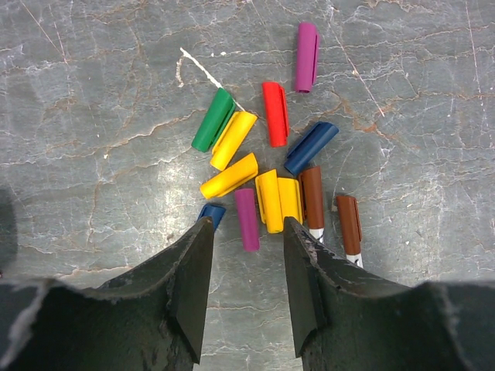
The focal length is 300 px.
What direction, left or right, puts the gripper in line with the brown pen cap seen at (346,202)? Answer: right
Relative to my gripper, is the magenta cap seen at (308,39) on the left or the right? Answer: right
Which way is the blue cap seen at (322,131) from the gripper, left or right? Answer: right
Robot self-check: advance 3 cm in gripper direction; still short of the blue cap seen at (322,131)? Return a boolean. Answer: true
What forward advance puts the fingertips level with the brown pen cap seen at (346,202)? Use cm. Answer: 3.8
